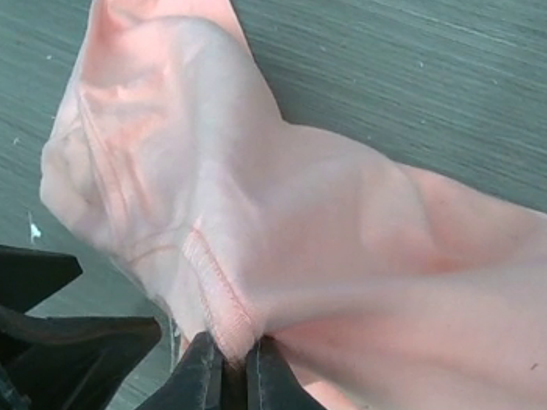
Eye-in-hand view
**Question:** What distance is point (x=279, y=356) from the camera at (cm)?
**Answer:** about 12.4 cm

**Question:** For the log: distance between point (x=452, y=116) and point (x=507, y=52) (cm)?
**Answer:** about 4.7 cm

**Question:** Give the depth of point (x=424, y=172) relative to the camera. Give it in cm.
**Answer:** about 36.6 cm

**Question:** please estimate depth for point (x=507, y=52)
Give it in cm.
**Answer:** about 37.5 cm

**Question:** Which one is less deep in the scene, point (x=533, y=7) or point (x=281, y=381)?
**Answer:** point (x=281, y=381)

